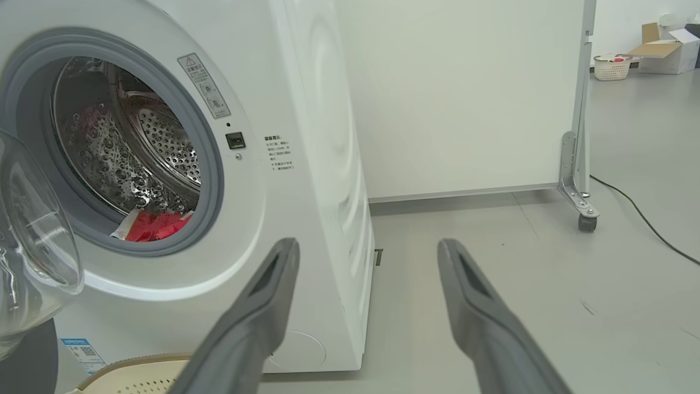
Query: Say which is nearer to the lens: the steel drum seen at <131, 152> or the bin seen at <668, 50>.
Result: The steel drum.
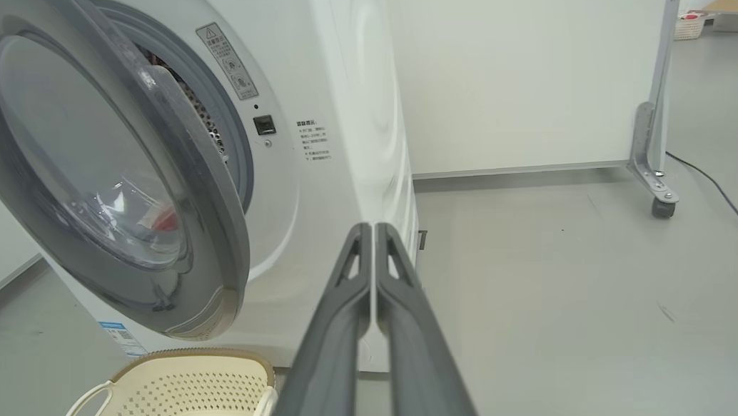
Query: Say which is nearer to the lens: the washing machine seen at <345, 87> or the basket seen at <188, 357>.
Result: The washing machine.
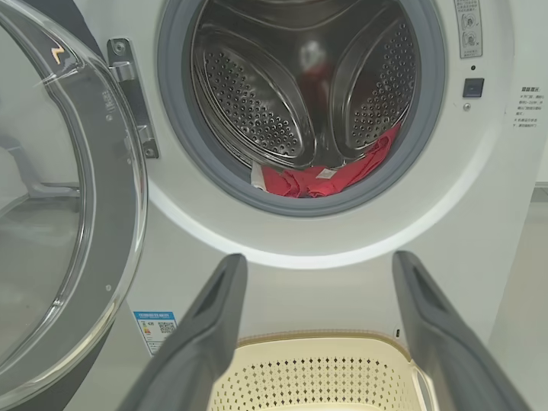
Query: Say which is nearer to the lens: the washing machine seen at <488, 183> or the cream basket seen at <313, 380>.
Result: The washing machine.
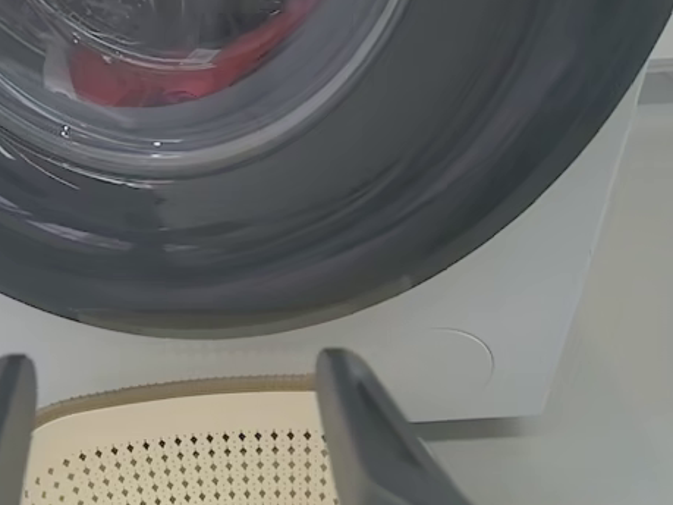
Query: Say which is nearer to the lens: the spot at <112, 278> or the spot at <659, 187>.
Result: The spot at <112, 278>.
